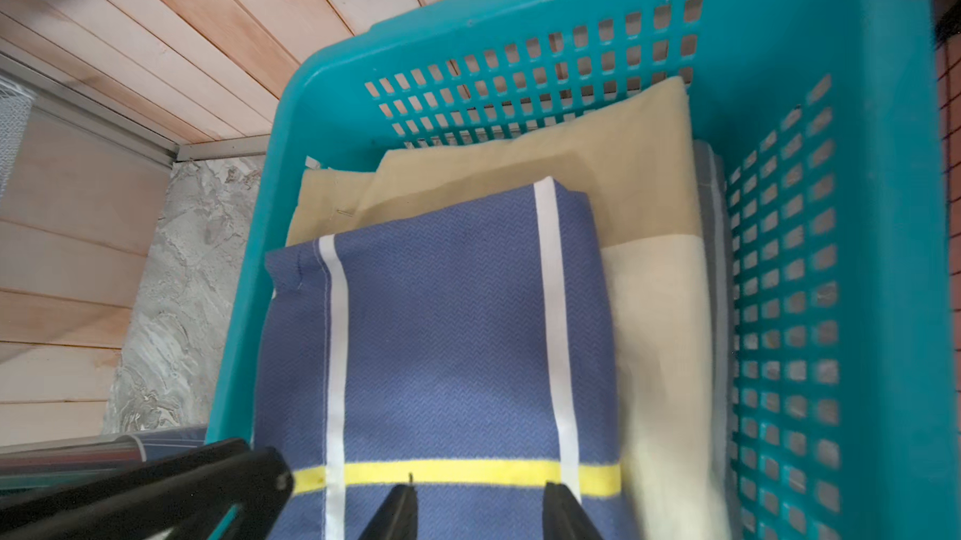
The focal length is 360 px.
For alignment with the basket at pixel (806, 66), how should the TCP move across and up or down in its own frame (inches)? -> Right 4.1 in, then up 3.9 in.
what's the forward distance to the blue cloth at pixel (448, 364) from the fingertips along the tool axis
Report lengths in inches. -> 2.1 in.
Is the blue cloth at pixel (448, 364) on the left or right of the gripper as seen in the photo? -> Left.
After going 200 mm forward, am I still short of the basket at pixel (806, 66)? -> No.
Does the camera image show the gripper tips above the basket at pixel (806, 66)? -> No.
